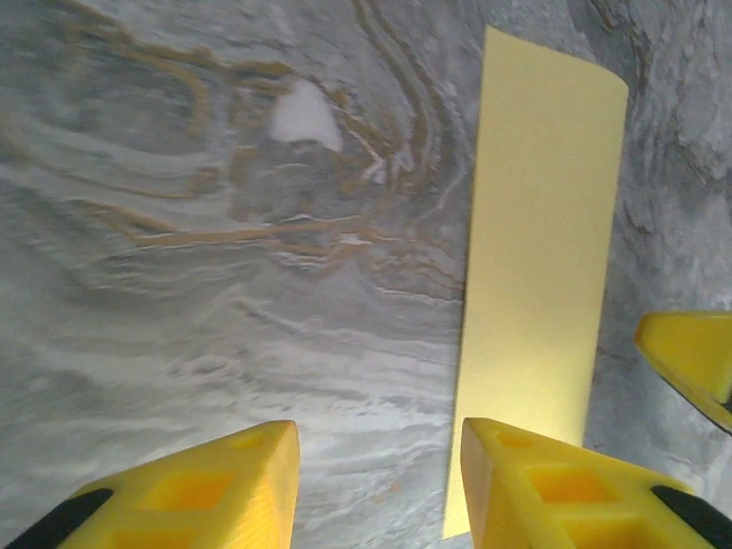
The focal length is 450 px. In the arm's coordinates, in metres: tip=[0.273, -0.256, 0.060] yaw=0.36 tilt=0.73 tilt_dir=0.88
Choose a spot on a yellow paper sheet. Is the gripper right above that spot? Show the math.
Yellow paper sheet: at (538, 252)
Where the gripper would land: (281, 384)
Offset right in the picture ≈ 0.121 m
Offset up in the picture ≈ 0.034 m
Picture right, in the arm's axes = (cos(yaw), sin(yaw)) = (cos(0.36), sin(0.36)) = (0.936, 0.352)
Picture up, in the arm's axes = (-sin(yaw), cos(yaw)) = (-0.352, 0.936)
Move = offset right · picture right + offset up · picture up = 0.121 · (0.936, 0.352) + 0.034 · (-0.352, 0.936) = (0.101, 0.074) m
Goal = tip + move = (0.273, -0.256) + (0.101, 0.074) = (0.374, -0.182) m
Distance to move = √(0.101² + 0.074²) = 0.125 m
Lined up (within 0.02 m)? 0.125 ≥ 0.02, so no
